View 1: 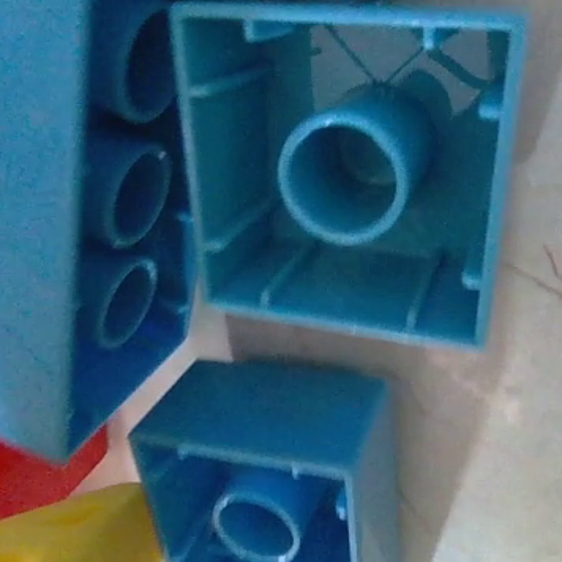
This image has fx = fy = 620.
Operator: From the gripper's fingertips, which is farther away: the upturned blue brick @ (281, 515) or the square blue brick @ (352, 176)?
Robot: square blue brick
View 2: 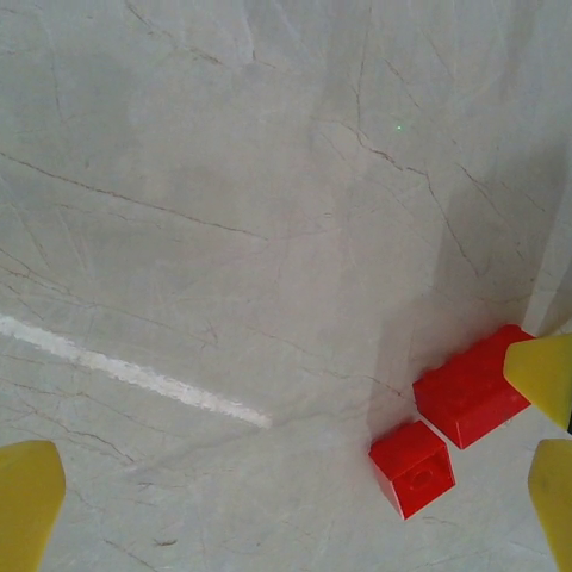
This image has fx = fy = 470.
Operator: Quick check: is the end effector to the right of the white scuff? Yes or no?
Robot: yes
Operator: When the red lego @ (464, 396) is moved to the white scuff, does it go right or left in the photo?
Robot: left
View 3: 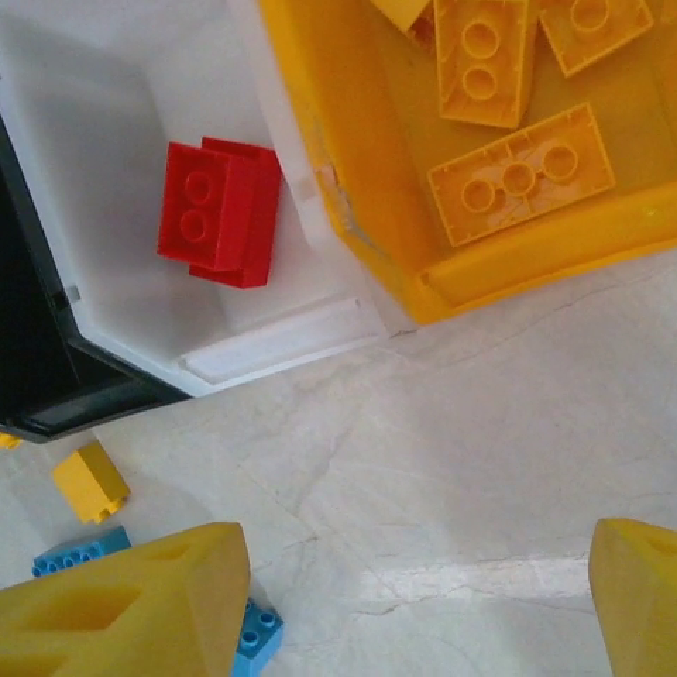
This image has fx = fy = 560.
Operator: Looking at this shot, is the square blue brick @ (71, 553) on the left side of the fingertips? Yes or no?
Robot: yes
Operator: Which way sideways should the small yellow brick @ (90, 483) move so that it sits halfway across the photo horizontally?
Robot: right
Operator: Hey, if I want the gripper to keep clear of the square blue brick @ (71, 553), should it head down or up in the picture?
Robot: up
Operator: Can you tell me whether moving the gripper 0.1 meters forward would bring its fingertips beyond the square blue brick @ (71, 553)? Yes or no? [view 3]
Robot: no
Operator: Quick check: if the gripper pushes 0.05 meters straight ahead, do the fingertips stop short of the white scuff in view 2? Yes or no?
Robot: yes
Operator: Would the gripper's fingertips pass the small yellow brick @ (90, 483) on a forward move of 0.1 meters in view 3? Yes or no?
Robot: no
